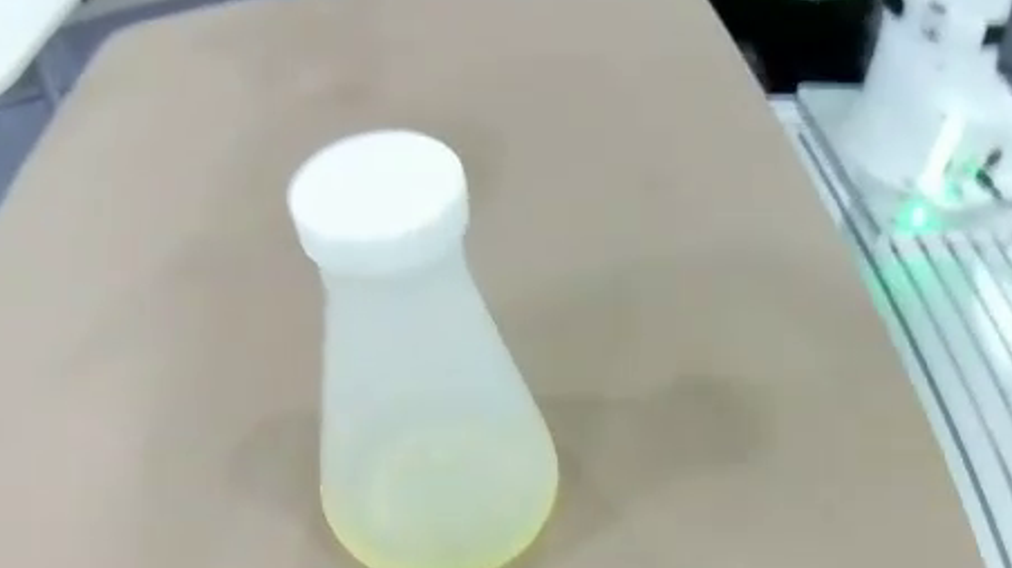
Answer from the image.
the white round cap @ x=377, y=195 width across: 2.0in.
camera-to-white round cap @ x=377, y=195 distance: 8.7in.
